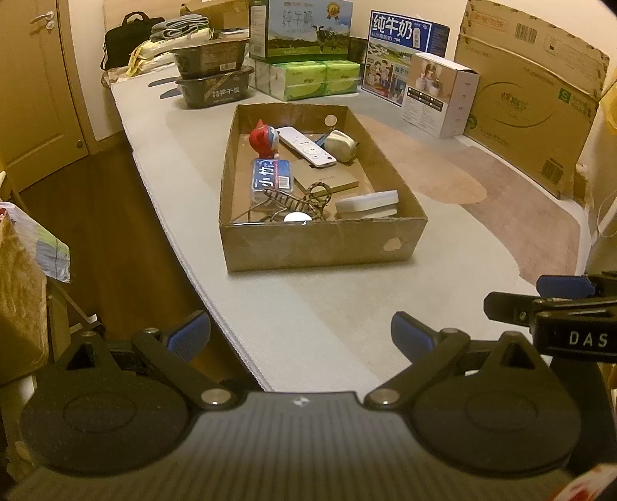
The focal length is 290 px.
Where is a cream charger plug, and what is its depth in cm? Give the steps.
Position in the image: (339, 145)
Edges: (327, 135), (354, 157)
Apparent size = √((354 - 327)² + (157 - 135)²) = 35 px
Physical size ≈ 5.5 cm
Depth = focal length · physical size / apparent size = 290 · 5.5 / 35 = 45.6 cm
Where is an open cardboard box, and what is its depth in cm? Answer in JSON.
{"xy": [324, 242], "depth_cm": 28.3}
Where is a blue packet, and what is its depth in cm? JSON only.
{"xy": [272, 175], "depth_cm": 36.9}
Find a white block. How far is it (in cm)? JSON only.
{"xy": [368, 202], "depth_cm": 31.4}
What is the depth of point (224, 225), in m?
0.255
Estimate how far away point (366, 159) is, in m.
0.439
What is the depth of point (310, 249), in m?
0.288
